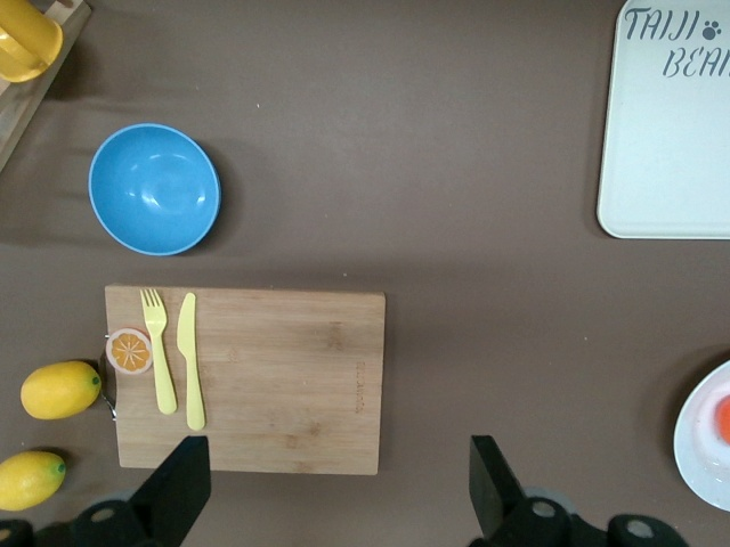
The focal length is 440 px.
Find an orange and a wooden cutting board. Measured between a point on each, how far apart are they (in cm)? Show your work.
Orange: at (128, 344), depth ≈ 52.4 cm
Wooden cutting board: at (290, 359), depth ≈ 53.4 cm
Offset across the image ≈ 19.3 cm
Depth offset = 53.4 - 52.4 = 1.0 cm
Total distance = √(offset across the image² + depth offset²) = √(19.3² + 1.0²) = 19.3 cm
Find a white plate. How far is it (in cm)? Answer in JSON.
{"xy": [700, 449], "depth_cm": 56.7}
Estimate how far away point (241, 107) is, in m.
0.492
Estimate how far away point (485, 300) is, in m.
0.537
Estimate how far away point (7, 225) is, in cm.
51.3
